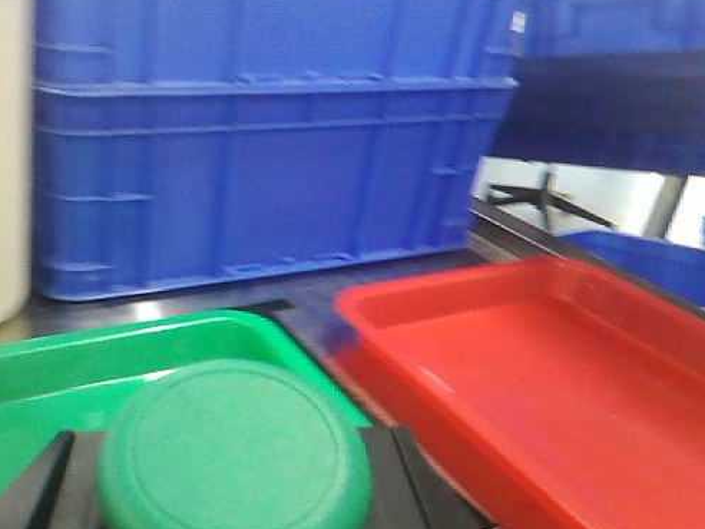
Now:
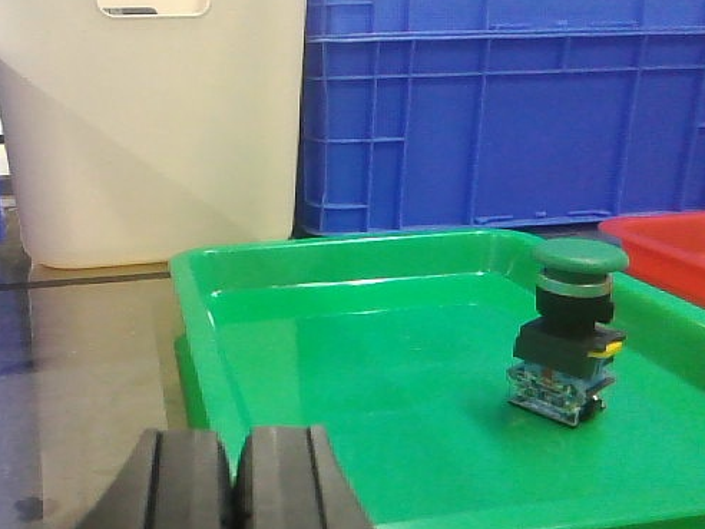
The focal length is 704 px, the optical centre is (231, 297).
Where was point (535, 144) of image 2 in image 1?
[285, 195]
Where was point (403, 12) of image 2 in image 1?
[144, 61]
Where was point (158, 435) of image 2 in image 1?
on the gripper
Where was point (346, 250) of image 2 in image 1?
[80, 352]
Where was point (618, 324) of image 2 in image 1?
hidden
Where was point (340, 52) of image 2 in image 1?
[74, 105]
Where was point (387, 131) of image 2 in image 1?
[131, 188]
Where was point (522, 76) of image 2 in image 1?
[272, 130]
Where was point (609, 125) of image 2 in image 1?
[355, 175]
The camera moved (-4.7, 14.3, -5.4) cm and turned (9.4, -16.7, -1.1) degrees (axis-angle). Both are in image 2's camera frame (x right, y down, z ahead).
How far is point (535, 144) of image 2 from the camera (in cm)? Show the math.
In image 1: (285, 195)
Lens distortion: small
With the camera's turn undone = (285, 195) rotated by (-9.4, 16.7, 1.1) degrees = (502, 312)
Disparity in y = 312 − 144 = 168 px
Pixels from centre = 312 − 297 = 15 px
Depth = (focal length × move down − pixels from centre × move ahead) ÷ disparity = (704 × 14.3 − 15 × (-5.4)) ÷ 168 = (10067.2 − (-81)) ÷ 168 = 10148.2 ÷ 168 = 60.4 cm
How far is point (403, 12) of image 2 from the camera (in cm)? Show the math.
In image 1: (144, 61)
Lens distortion: small
With the camera's turn undone = (144, 61) rotated by (-9.4, 16.7, 1.1) degrees = (354, 184)
Disparity in y = 184 − 12 = 172 px
Pixels from centre = 184 − 297 = -113 px
Depth = (focal length × move down − pixels from centre × move ahead) ÷ disparity = (704 × 14.3 − (-113) × (-5.4)) ÷ 172 = (10067.2 − 610.2) ÷ 172 = 9457 ÷ 172 = 55.0 cm
